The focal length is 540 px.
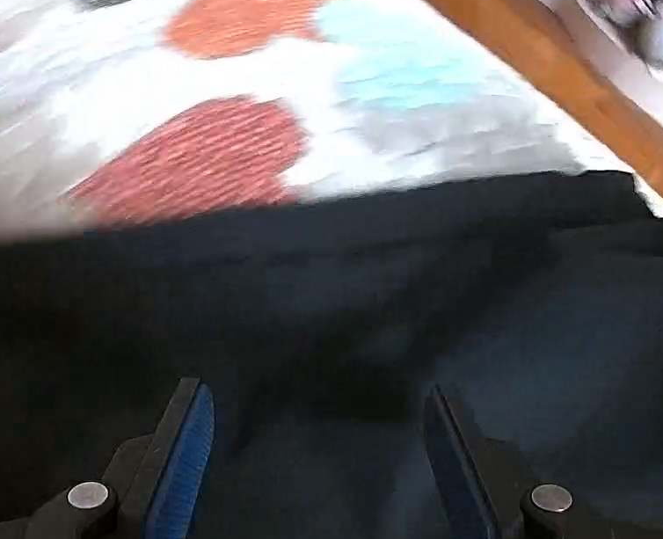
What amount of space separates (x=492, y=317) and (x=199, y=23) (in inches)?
7.89

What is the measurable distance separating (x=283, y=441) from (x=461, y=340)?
61mm

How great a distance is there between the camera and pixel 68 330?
0.487ft

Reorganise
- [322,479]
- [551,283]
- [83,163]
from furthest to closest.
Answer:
[83,163] > [551,283] > [322,479]

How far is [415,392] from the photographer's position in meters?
0.153

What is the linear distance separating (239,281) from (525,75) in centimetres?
117.3

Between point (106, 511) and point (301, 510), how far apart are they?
0.073m

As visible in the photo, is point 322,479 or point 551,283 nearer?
point 322,479

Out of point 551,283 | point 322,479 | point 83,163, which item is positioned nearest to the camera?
point 322,479

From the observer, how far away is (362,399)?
0.152 m

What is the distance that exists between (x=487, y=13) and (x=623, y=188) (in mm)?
1273

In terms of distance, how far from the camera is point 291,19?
0.253 m

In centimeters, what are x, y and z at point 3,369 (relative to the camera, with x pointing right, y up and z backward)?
(-9.7, -3.0, -13.8)

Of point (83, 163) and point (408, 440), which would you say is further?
point (83, 163)

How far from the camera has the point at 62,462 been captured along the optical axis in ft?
0.419

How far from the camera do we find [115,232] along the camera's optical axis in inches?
6.83

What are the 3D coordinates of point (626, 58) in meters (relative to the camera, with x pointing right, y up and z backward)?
(0.706, 0.500, -1.085)

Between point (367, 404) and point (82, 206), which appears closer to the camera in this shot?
point (367, 404)

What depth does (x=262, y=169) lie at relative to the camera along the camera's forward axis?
0.668ft

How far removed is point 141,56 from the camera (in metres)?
0.234

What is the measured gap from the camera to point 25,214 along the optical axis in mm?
186

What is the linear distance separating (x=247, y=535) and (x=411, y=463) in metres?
0.049

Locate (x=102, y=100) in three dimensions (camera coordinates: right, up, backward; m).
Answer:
(-0.101, 0.075, -0.218)
